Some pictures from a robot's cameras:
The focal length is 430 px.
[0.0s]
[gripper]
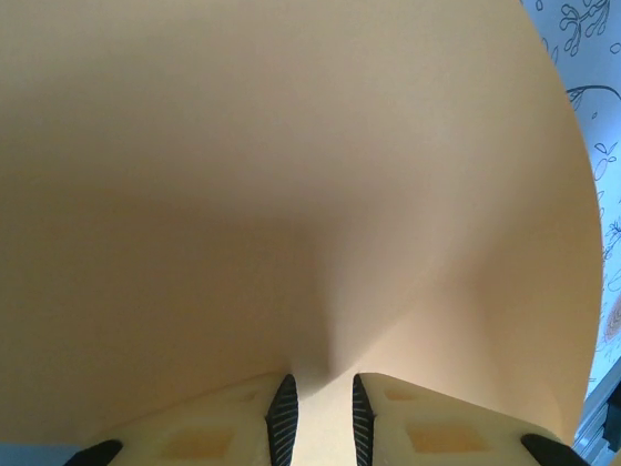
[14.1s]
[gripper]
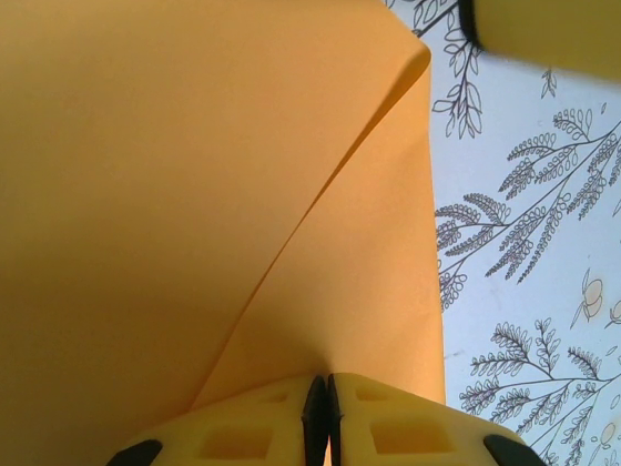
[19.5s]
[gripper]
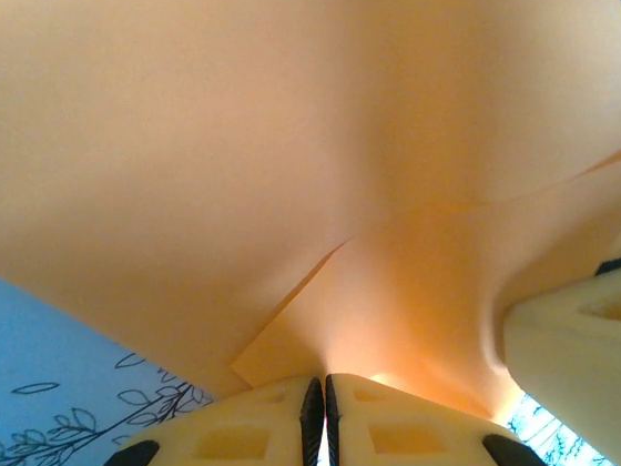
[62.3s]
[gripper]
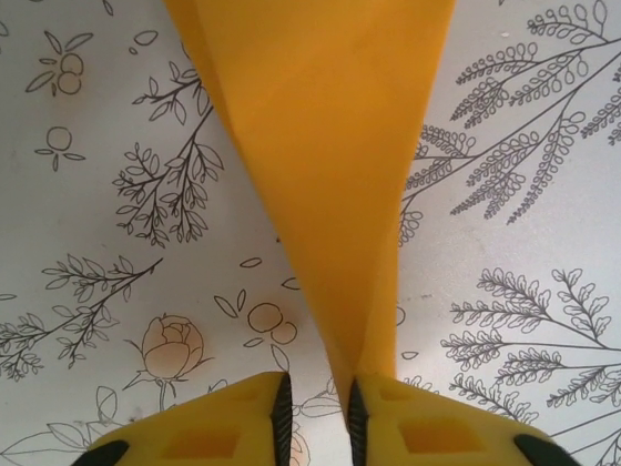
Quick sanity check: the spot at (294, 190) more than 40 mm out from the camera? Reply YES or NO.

YES

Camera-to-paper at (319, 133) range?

98 mm

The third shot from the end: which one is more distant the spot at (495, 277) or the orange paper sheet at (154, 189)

the spot at (495, 277)

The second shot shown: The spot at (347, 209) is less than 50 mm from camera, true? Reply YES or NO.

NO

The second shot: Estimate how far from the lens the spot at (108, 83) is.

60 mm

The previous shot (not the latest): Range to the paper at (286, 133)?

74 mm

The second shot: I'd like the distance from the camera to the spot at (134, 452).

60 mm

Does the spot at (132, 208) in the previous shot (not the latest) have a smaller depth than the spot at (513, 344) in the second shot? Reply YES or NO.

YES

